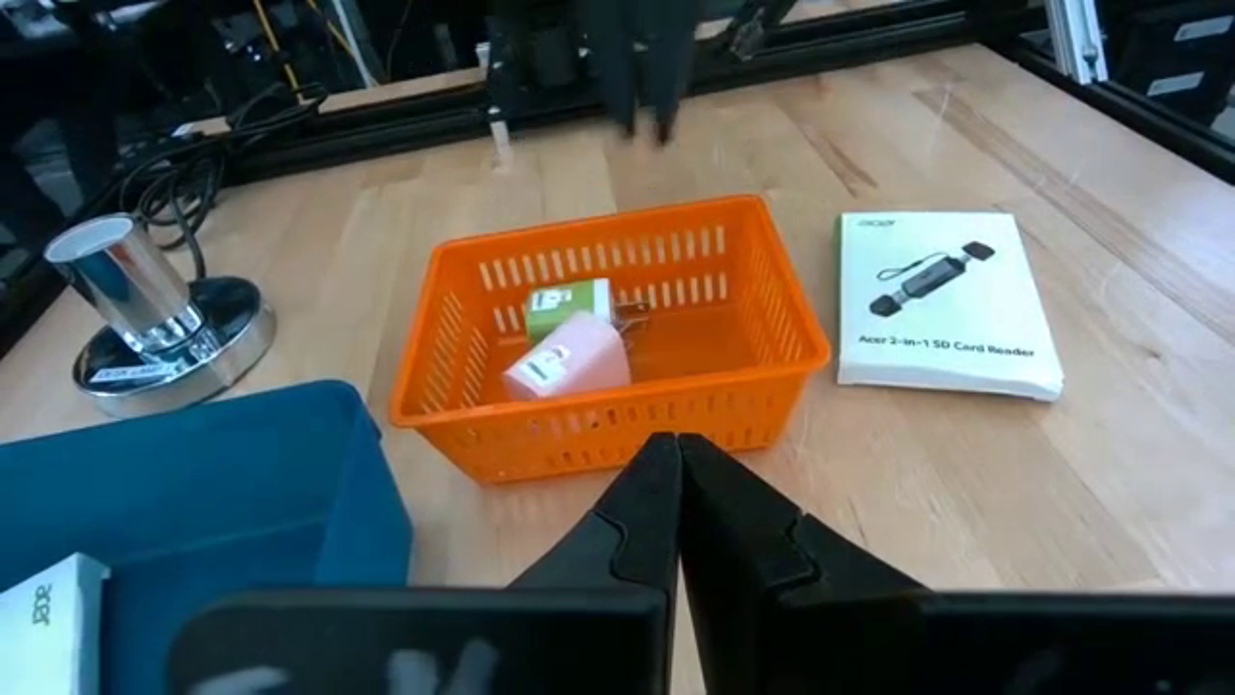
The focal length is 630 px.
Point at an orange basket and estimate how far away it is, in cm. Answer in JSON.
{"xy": [726, 346], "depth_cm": 29.5}
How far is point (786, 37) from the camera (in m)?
0.535
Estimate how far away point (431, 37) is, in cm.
75.8
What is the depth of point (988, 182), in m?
0.370
